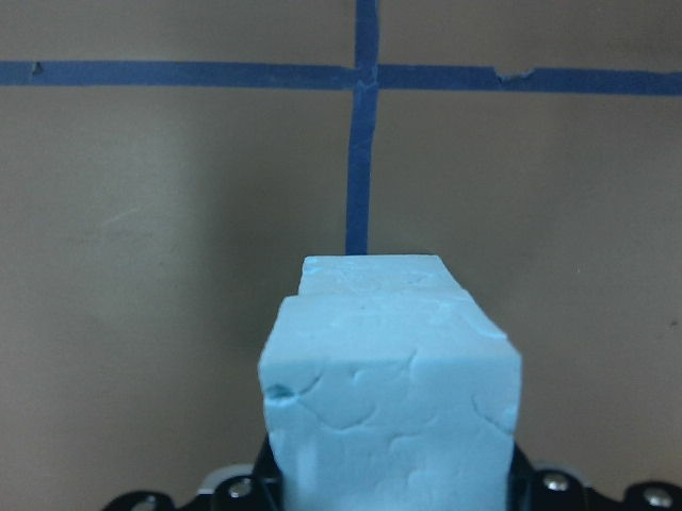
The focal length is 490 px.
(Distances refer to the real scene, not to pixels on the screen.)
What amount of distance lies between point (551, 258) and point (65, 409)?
0.811ft

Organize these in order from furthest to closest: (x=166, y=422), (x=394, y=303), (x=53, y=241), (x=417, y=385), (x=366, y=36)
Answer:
1. (x=166, y=422)
2. (x=53, y=241)
3. (x=366, y=36)
4. (x=394, y=303)
5. (x=417, y=385)

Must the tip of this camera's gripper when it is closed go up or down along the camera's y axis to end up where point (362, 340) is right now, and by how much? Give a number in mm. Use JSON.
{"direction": "up", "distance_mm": 34}

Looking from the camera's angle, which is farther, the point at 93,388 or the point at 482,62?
the point at 93,388

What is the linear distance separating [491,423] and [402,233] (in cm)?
11.2

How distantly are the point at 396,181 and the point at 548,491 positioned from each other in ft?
0.456

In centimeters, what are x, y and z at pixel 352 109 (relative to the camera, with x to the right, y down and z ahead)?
(0.4, -6.4, 21.1)

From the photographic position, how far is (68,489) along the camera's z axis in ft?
0.846

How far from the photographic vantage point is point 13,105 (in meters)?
0.211

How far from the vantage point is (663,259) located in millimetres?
228

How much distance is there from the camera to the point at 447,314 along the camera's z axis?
155mm

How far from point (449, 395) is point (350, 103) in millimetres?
134

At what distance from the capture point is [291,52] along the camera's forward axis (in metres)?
0.206

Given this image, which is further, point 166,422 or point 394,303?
point 166,422

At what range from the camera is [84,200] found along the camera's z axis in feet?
0.724

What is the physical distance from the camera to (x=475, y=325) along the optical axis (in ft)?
0.479

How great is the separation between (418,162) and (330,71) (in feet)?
0.175

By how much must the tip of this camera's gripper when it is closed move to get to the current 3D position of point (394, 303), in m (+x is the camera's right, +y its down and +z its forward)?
(0.005, -0.042, 0.005)

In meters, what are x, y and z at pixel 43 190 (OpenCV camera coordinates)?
(-0.134, -0.030, 0.220)

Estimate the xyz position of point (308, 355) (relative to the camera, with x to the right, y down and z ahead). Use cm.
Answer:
(-0.9, 2.6, 13.2)

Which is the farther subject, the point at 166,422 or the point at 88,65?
the point at 166,422

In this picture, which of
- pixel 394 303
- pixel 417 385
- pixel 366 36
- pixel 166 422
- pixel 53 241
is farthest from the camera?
pixel 166 422

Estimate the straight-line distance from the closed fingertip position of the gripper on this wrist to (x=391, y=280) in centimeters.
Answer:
5.8

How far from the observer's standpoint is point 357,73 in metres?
0.208

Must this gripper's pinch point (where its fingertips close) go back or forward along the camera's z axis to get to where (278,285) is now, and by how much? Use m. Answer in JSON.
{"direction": "forward", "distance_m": 0.070}

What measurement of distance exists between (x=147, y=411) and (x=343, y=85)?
0.600ft

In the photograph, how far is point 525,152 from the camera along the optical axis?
0.708ft
